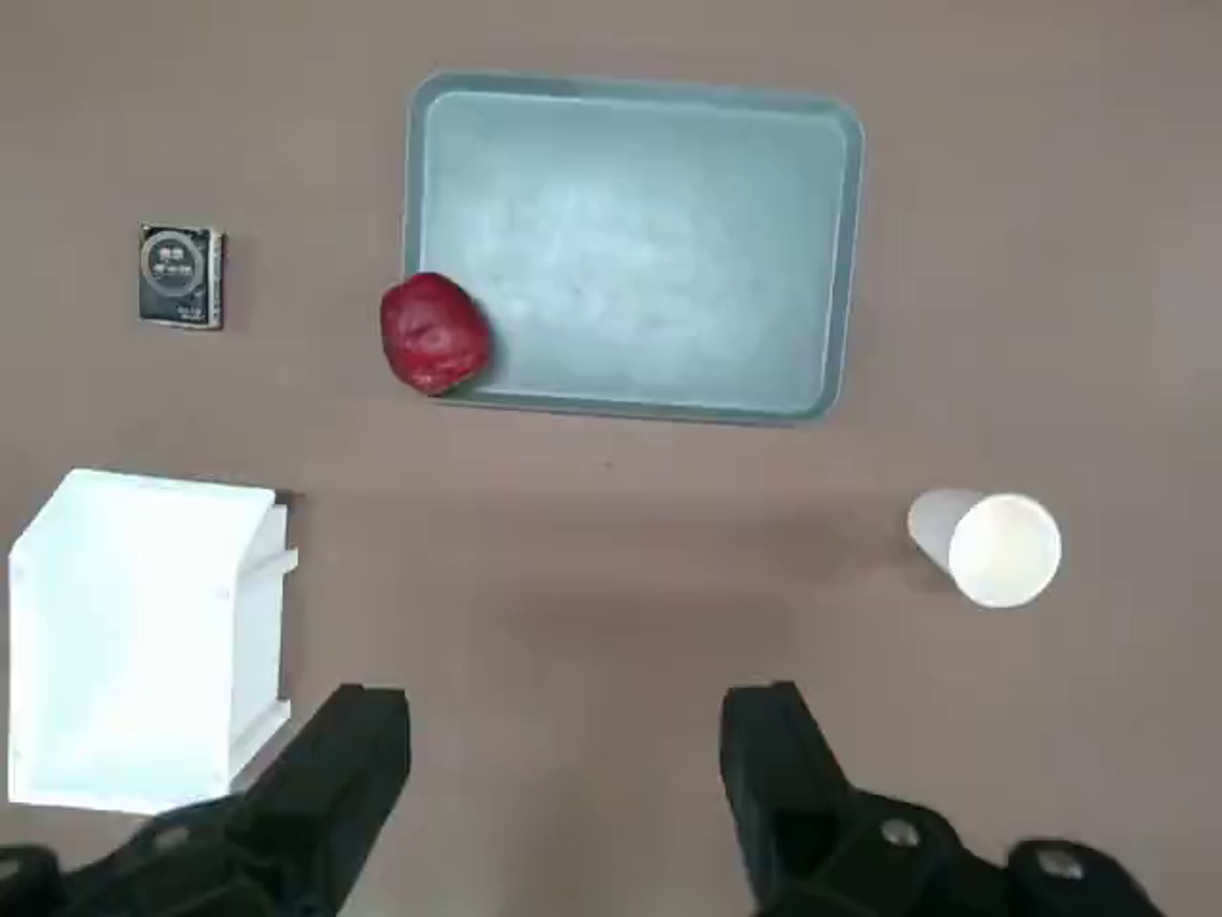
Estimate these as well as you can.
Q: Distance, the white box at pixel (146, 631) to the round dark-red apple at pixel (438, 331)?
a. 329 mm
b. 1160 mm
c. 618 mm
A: a. 329 mm
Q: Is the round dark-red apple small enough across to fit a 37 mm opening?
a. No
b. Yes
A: a. No
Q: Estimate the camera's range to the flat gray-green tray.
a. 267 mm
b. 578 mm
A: b. 578 mm
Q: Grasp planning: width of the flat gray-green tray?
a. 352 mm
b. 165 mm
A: a. 352 mm
